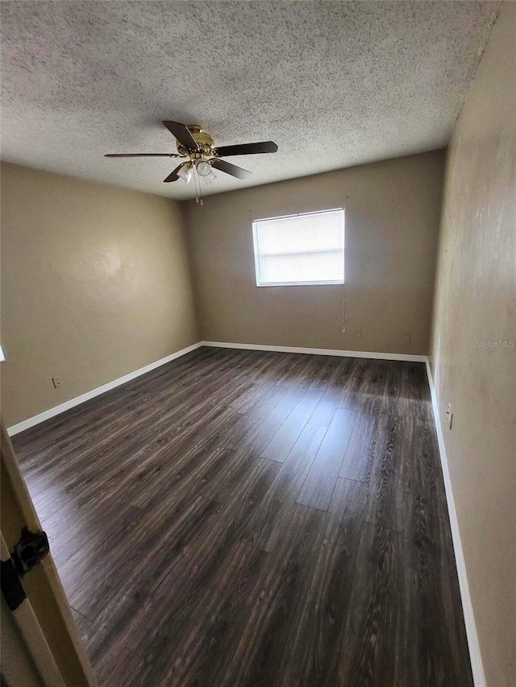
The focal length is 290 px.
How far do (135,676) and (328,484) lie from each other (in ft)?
4.24

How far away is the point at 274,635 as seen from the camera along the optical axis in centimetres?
117

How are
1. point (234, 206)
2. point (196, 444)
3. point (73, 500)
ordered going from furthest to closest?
point (234, 206), point (196, 444), point (73, 500)

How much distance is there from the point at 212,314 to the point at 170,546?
3886 mm

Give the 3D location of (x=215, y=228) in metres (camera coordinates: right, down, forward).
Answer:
(-0.68, -1.85, 4.64)

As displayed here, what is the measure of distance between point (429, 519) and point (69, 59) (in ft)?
10.00

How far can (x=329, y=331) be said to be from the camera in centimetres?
425

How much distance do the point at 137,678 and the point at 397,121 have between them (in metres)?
3.68

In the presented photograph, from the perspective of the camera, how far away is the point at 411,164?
3.31 m

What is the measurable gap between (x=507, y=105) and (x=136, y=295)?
4.03 meters

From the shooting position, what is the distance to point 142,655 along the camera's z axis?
3.75 feet

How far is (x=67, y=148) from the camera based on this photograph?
8.00ft

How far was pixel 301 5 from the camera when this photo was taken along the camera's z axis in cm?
120

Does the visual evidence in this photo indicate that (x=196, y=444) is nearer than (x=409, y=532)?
No

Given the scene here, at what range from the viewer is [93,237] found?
349 centimetres

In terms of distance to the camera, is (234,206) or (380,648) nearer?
(380,648)

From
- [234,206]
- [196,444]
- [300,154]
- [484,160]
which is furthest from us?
[234,206]

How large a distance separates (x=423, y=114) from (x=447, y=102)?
0.22m

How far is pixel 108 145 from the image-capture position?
2.43 metres

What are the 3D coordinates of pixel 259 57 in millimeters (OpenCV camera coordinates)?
(6, -1487, 1498)

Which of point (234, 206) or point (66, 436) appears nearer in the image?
point (66, 436)

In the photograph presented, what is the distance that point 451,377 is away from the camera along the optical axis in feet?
6.17

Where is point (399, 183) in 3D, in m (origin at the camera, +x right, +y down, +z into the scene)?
(1.67, -1.90, 3.41)
